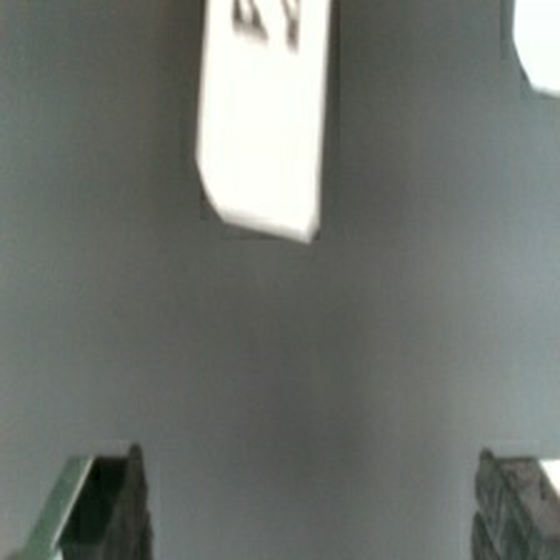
Can you tell how far the point at (x=461, y=408) is from the camera, in centimetres? Roughly is fine. Say it as you would aloud.

Fourteen centimetres.

What's the distance between the point at (x=253, y=318) and the point at (x=228, y=468), in centimetres? Roughly is fine. Say it as you would aloud.

Three centimetres.

Need depth of the point at (x=228, y=468) from the camera. In centimetres, please. Roughly is fine. Say it as you would aloud.

Thirteen centimetres.

Distance from camera to the point at (x=253, y=318): does it exceed 5.5 centimetres? Yes or no?

Yes.

Is the point at (x=328, y=268) nearer than 30 centimetres to the camera or not? Yes or no?

Yes.

What's the z-distance of the point at (x=163, y=268) from the camera, in centimetres? Roughly is fine. Say it as you would aloud.

Fourteen centimetres.

What's the distance to the point at (x=448, y=401) from the camera position, in centimetres? Roughly is fine. Say it as you would aloud.

Fourteen centimetres.

